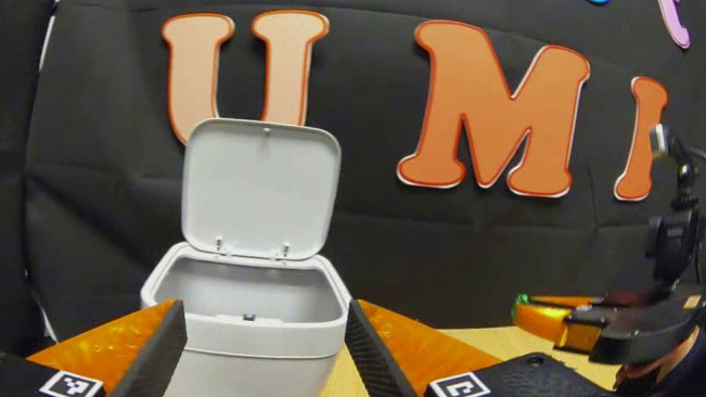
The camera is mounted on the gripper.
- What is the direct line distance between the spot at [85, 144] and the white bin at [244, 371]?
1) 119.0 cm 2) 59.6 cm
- 2
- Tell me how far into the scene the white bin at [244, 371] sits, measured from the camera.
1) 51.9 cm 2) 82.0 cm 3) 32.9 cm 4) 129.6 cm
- 3
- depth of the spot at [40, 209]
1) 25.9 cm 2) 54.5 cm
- 2
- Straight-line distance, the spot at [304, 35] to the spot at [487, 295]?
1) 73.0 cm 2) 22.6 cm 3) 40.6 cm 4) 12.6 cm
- 1
